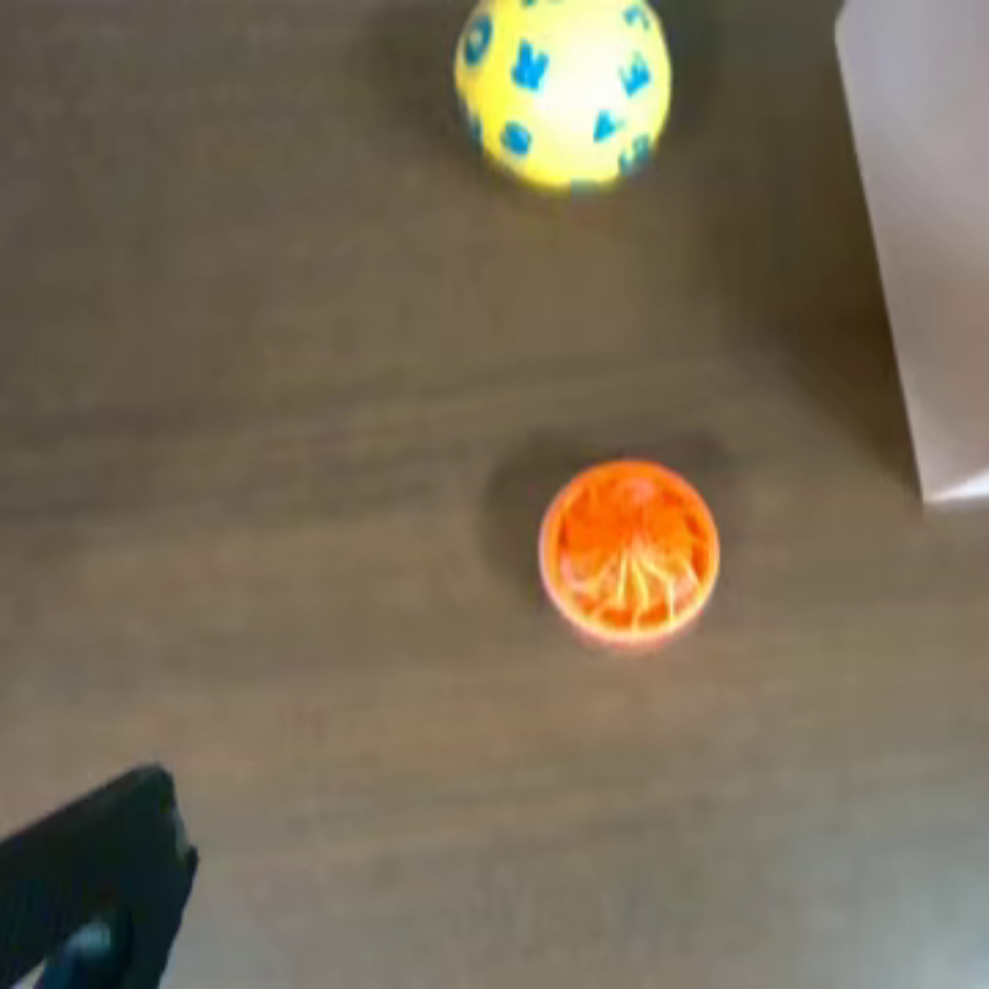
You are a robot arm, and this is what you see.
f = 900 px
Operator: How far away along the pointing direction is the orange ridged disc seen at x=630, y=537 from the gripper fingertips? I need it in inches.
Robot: About 6.0 inches, forward only.
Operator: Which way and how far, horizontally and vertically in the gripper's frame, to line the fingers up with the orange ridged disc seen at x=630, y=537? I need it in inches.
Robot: Move the gripper 0.1 inches right and 2.0 inches down.
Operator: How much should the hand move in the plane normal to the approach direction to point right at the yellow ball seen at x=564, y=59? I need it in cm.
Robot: Aligning the claw with the yellow ball seen at x=564, y=59 in the end effector's frame takes 1.5 centimetres left and 7.3 centimetres up.
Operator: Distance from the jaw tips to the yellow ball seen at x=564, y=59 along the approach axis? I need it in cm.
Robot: The yellow ball seen at x=564, y=59 is 20.9 centimetres ahead.
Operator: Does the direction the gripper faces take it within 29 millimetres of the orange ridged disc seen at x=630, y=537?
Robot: No.
